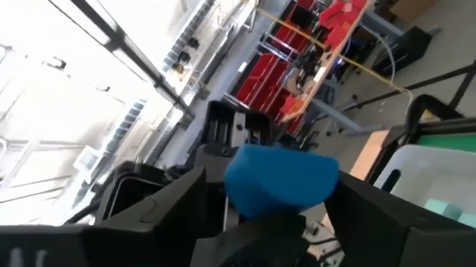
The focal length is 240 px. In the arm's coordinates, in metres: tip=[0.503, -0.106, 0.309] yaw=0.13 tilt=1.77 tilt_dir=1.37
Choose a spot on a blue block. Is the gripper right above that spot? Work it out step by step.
Blue block: pixel (280, 179)
Where the gripper would land: (262, 175)
Error right in the image ~ 0.004 m
Error up in the image ~ -0.024 m
Image right, in the arm's axes = (cos(yaw), sin(yaw)) = (cos(0.13), sin(0.13)) = (0.992, 0.130)
Image up, in the arm's axes = (-sin(yaw), cos(yaw)) = (-0.130, 0.992)
Move = error right * image right + error up * image up = 0.004 * (0.992, 0.130) + (-0.024) * (-0.130, 0.992) = (0.007, -0.023) m
New position = tip + move = (0.503, -0.106) + (0.007, -0.023) = (0.510, -0.129) m
Length of the move = sqrt(0.007**2 + (-0.023)**2) = 0.024 m
Lined up (within 0.02 m)? 0.024 >= 0.02, so no
